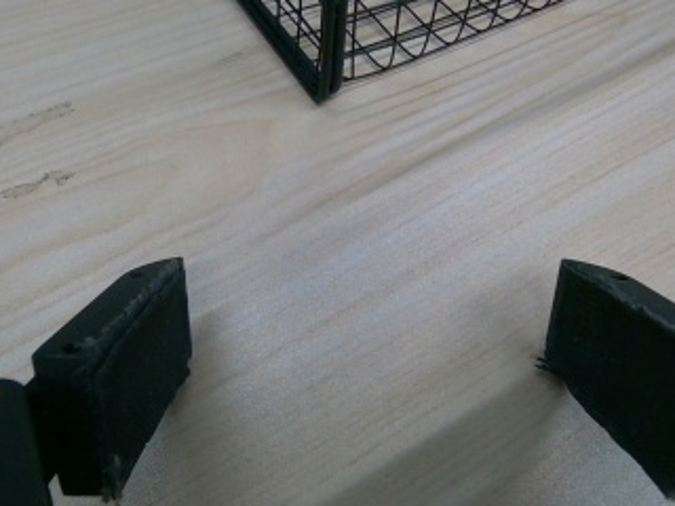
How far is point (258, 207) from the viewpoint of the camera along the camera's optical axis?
6.76 inches

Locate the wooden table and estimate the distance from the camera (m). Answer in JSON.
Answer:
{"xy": [357, 211], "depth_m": 0.172}

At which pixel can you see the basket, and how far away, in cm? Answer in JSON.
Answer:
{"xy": [325, 49], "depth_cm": 17.9}

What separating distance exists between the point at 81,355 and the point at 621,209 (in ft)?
0.62

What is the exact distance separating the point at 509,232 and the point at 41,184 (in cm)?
17.8

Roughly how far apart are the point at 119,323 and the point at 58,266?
100 mm

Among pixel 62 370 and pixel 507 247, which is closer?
pixel 62 370

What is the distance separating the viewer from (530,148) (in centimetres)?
19.2

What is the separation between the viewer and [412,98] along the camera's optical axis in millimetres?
204

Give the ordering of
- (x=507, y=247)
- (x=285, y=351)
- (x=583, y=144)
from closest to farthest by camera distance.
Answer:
(x=285, y=351), (x=507, y=247), (x=583, y=144)

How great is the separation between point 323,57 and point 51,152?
0.378ft

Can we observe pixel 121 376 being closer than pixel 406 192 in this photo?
Yes

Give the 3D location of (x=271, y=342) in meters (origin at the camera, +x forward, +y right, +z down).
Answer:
(0.146, -0.021, 0.029)

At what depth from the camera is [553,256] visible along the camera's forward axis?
16.7cm

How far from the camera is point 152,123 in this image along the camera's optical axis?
0.624 feet

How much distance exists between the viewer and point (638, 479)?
0.368 ft

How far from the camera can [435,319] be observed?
153 millimetres

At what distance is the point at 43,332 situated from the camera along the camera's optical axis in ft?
0.44

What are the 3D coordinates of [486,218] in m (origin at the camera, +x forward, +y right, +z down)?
(0.174, 0.056, -0.013)
